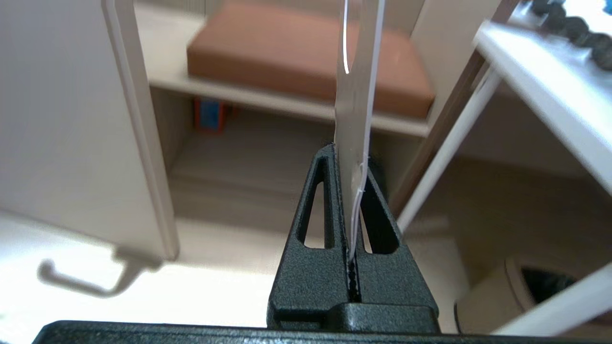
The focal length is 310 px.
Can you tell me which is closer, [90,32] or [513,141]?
[90,32]

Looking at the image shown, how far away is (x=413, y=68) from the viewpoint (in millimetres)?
990

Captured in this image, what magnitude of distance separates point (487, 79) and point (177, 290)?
0.969 metres

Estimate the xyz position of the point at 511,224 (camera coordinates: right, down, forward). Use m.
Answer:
(0.871, 0.216, 1.308)

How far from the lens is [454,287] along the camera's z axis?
105.7cm

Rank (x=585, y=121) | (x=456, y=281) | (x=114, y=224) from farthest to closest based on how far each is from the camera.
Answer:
1. (x=456, y=281)
2. (x=114, y=224)
3. (x=585, y=121)

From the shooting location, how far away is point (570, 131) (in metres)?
0.417

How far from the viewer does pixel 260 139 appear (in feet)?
4.189

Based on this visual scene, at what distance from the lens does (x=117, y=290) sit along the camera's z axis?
85.4 centimetres

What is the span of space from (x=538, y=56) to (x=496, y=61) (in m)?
0.068

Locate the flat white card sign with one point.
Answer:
[355,115]

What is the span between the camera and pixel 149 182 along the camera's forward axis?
0.689 m

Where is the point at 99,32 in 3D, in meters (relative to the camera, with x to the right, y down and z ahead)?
(-0.309, -0.211, 0.458)

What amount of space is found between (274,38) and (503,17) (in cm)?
59.2

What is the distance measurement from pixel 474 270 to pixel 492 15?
854mm

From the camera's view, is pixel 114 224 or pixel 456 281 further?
pixel 456 281

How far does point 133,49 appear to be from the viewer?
0.511 metres

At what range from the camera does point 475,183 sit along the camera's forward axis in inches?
55.97
